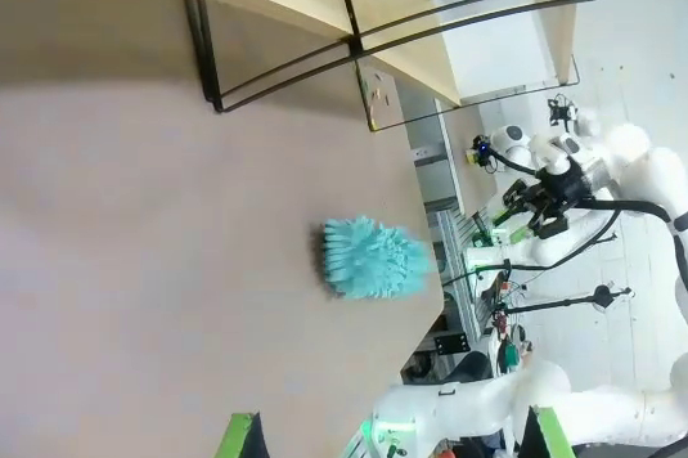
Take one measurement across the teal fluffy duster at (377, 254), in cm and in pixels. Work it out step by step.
True size: about 9.7 cm
Edge pixels: (377, 223), (377, 296)
Apparent size = 296 - 223 = 73 px
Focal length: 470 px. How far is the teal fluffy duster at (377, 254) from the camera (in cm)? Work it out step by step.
Depth = focal length * true size / apparent size = 470 * 9.7 / 73 = 62.5 cm
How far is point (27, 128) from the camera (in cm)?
22.6
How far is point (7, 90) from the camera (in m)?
0.21
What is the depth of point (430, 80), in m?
0.54
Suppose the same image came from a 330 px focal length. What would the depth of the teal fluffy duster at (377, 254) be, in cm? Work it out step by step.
Depth = focal length * true size / apparent size = 330 * 9.7 / 73 = 43.8 cm
